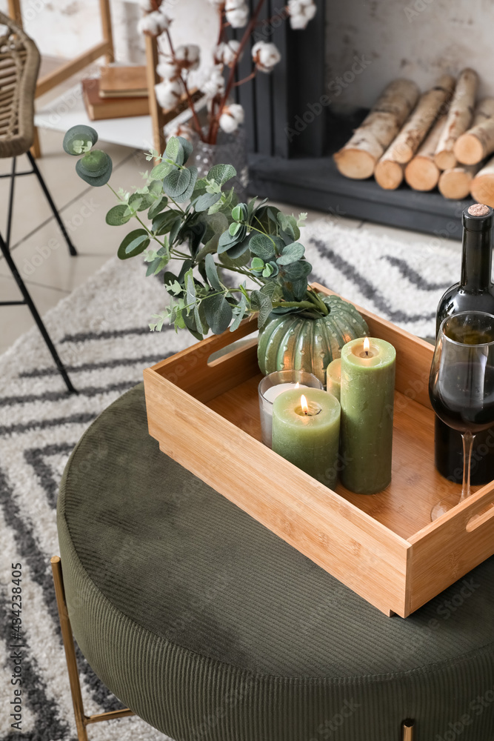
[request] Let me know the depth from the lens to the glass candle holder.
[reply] 1.35 m
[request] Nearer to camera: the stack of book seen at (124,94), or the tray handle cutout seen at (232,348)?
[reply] The tray handle cutout
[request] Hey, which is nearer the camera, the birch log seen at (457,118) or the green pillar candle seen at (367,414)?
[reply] The green pillar candle
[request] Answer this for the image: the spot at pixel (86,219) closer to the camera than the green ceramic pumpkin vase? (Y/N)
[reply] N
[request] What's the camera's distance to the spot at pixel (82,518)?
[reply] 1.35 m
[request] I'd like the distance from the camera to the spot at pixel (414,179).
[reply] 2.43 m
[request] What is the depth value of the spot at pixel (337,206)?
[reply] 2.55 m
